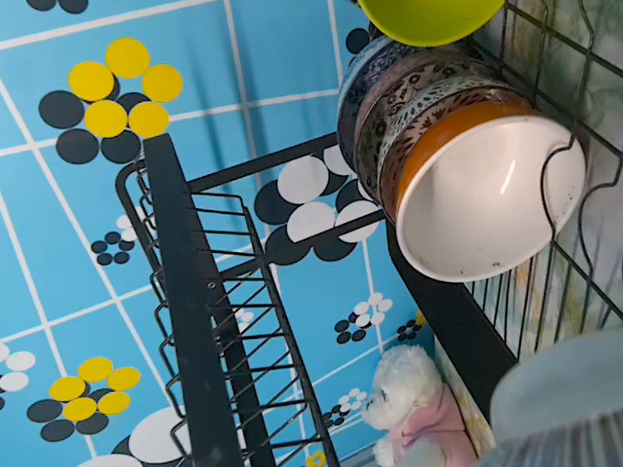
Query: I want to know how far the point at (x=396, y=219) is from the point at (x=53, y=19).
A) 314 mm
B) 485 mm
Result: A
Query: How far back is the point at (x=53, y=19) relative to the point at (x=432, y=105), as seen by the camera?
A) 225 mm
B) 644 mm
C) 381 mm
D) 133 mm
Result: D
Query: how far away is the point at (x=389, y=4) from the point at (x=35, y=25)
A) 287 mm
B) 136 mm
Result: A
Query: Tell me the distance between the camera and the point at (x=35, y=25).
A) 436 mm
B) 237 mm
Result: A
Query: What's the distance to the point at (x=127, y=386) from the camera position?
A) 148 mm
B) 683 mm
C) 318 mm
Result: B
